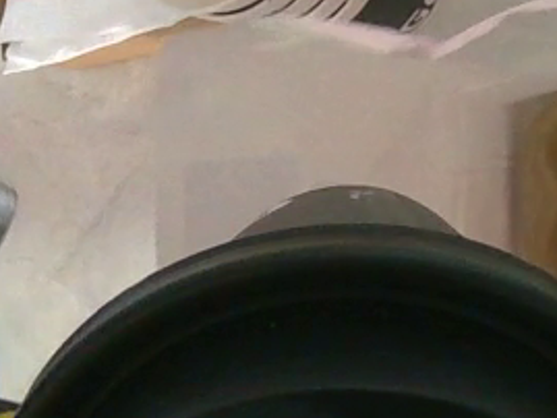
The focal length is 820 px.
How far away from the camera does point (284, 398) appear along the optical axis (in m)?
0.073

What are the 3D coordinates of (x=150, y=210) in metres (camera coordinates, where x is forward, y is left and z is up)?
(0.595, 0.091, -0.002)

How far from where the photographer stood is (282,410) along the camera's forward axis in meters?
0.073

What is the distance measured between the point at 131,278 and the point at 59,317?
8.9 centimetres

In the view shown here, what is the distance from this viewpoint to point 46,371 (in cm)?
8.9

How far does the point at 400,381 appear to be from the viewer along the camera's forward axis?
0.242ft

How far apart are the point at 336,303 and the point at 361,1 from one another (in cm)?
30.0

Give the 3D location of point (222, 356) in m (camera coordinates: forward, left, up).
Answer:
(0.081, 0.006, -0.015)

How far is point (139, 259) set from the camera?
0.605 metres

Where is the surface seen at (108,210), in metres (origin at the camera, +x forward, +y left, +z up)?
(0.619, 0.126, -0.002)

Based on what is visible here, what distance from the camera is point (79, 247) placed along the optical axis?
2.100 feet

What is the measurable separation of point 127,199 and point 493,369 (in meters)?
0.546

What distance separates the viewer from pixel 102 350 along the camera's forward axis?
0.285ft

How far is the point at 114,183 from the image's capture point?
0.614m

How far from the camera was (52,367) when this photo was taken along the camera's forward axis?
89 millimetres
